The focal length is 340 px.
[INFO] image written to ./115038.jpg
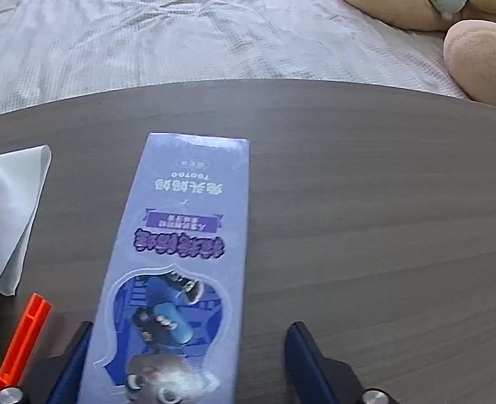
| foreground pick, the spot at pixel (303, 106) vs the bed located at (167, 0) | spot at pixel (303, 106) |
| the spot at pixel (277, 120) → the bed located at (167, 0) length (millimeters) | 539 |
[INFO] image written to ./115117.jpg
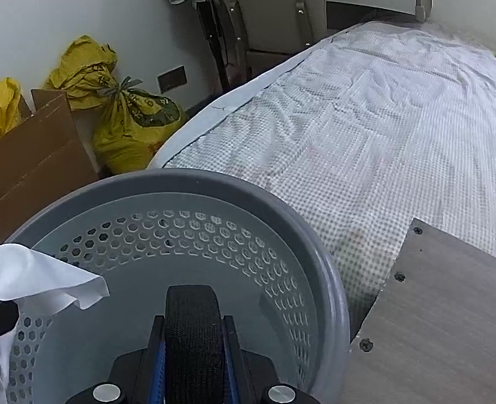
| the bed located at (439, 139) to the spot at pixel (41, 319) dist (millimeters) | 602 |
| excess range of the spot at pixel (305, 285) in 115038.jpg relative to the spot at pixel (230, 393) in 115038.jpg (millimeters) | 56 |
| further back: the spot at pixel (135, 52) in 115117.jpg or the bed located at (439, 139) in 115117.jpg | spot at pixel (135, 52) in 115117.jpg |
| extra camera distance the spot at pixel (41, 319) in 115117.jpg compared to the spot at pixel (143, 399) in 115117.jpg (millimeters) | 183 |
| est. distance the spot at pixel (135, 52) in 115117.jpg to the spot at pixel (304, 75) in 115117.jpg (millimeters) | 916 |
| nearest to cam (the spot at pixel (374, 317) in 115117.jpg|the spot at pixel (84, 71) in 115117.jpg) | spot at pixel (374, 317) in 115117.jpg |
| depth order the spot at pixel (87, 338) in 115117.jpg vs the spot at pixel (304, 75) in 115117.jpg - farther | spot at pixel (304, 75) in 115117.jpg |
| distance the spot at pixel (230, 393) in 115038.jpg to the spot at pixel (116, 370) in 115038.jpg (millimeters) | 32 |
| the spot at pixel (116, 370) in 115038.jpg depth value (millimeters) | 80 |
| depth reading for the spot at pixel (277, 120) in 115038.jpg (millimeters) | 200 |
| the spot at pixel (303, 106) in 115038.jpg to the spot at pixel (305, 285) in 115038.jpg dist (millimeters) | 122 |
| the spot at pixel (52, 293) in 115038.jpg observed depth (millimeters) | 121 |
